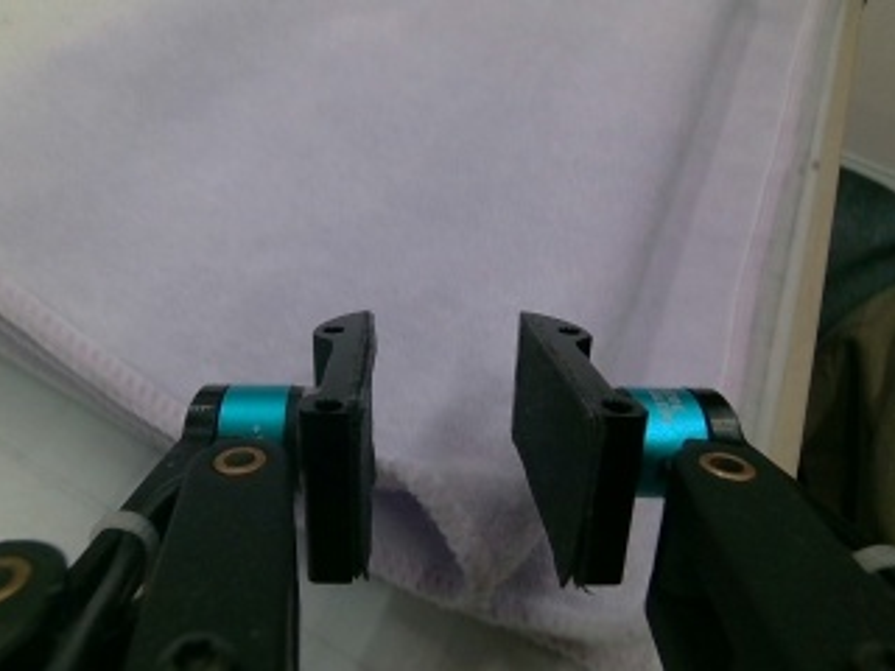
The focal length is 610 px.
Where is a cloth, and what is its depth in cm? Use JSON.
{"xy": [253, 166], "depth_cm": 17.4}
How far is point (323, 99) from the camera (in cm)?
19.1
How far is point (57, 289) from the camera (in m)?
0.146
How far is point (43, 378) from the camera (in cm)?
13.5
